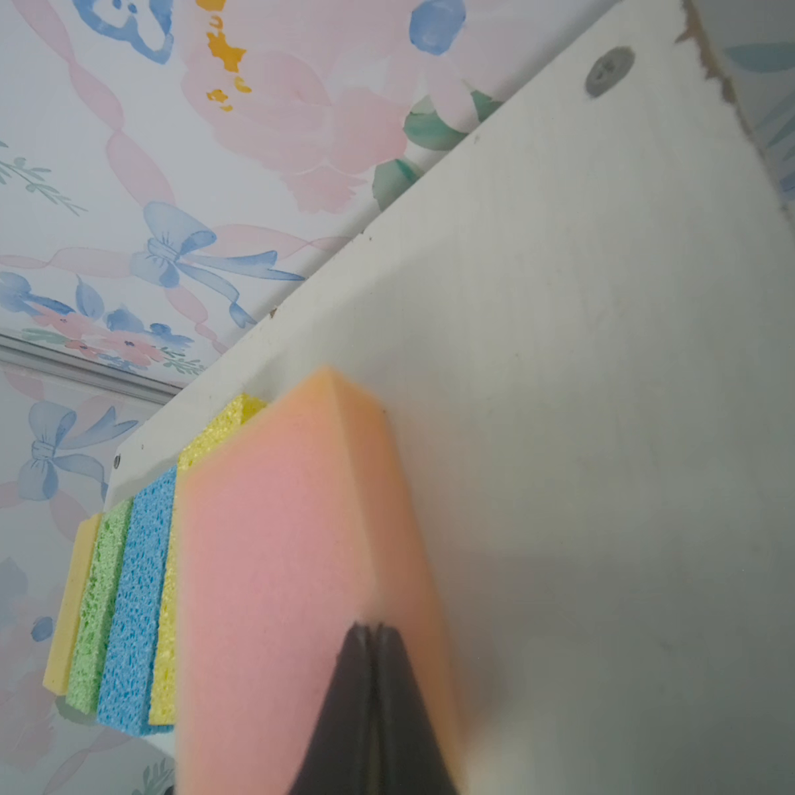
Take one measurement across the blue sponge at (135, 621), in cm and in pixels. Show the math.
True span ≈ 13.0 cm
Edge pixels: (133, 735), (138, 493)
Apparent span = √((138 − 133)² + (735 − 493)²) = 242 px
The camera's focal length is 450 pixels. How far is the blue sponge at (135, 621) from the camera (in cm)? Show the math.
Distance from the camera = focal length × true span / apparent span = 450 × 13.0 / 242 = 24.2 cm
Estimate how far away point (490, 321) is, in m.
0.127
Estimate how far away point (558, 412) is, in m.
0.105
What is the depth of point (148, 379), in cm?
78.7
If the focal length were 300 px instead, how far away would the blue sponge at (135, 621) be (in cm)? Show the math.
Distance from the camera = focal length × true span / apparent span = 300 × 13.0 / 242 = 16.1 cm
